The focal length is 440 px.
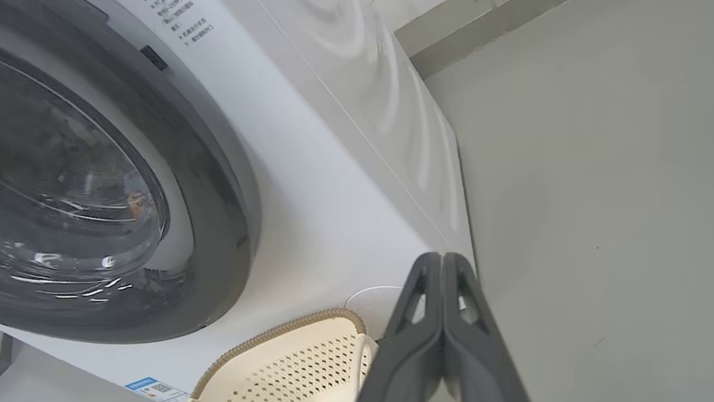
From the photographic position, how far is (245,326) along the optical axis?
0.59m

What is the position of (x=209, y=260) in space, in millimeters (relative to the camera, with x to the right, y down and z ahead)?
(-136, 55, 437)

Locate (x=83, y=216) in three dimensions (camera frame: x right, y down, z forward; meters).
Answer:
(-0.318, 0.017, 0.564)

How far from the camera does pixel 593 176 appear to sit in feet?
1.83

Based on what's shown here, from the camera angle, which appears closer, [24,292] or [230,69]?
[230,69]

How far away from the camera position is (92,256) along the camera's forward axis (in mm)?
557

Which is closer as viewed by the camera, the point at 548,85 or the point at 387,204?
the point at 387,204

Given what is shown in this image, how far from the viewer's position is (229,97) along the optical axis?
14.59 inches

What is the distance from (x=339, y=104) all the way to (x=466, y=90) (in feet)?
1.94

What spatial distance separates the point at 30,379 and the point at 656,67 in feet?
5.43

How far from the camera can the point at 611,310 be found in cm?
43.1

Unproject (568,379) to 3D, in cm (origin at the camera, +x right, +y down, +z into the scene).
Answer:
(21.3, 18.2, 41.6)

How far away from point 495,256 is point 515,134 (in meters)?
0.25

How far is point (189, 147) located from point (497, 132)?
55.8 cm

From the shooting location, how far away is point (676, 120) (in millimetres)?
526

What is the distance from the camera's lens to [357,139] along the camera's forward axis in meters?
0.42

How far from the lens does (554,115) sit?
0.69 m

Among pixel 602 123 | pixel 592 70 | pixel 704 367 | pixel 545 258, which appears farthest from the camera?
pixel 592 70

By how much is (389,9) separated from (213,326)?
2.771 feet

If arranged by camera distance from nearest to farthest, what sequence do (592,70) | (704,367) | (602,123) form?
1. (704,367)
2. (602,123)
3. (592,70)

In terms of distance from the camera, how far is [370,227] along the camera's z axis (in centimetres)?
45.6

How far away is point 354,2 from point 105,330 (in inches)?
19.82

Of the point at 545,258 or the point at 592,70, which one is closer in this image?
the point at 545,258
